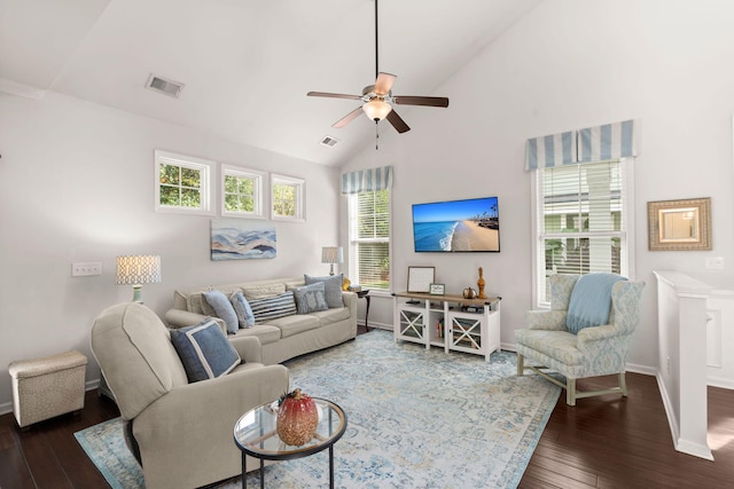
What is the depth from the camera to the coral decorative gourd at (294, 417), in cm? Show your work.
Edges: (297, 388), (297, 446)
Physical span across the view: about 24.6 cm
Apparent span = 446 - 388 = 58 px
Focal length: about 360 px
Distance = focal length * physical span / apparent span = 360 * 24.6 / 58 = 152.7 cm
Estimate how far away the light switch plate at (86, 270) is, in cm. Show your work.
Edges: (71, 269), (102, 268)
Physical span across the view: about 28.9 cm
Apparent span = sqrt((102 - 71)^2 + (269 - 268)^2) = 31 px
Distance = focal length * physical span / apparent span = 360 * 28.9 / 31 = 335.6 cm
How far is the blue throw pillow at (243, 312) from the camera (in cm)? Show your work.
Edges: (236, 291), (249, 328)
Physical span across the view: about 41.5 cm
Apparent span = sqrt((249 - 236)^2 + (328 - 291)^2) = 39 px
Distance = focal length * physical span / apparent span = 360 * 41.5 / 39 = 383.1 cm
